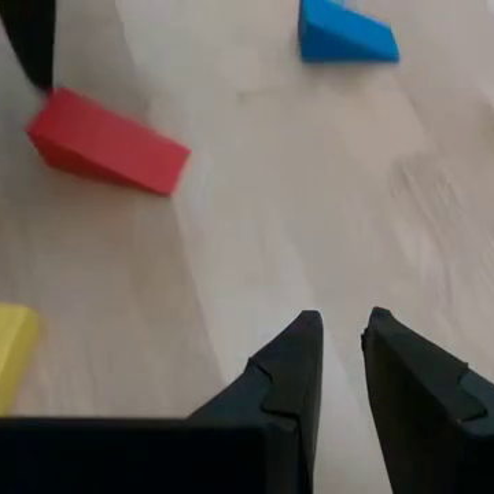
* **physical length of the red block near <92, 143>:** 0.064 m
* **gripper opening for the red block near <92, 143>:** 0.032 m
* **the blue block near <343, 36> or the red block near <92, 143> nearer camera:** the red block
